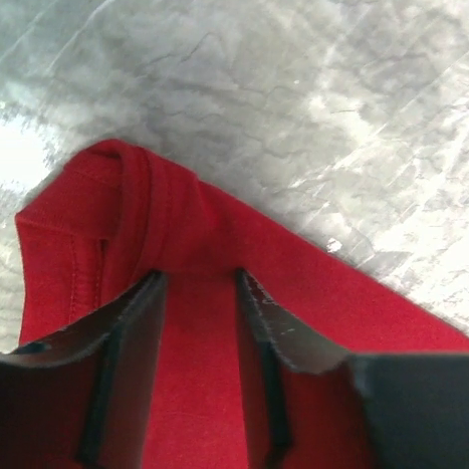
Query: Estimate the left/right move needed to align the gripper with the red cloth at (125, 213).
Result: 0.9 inches to the left
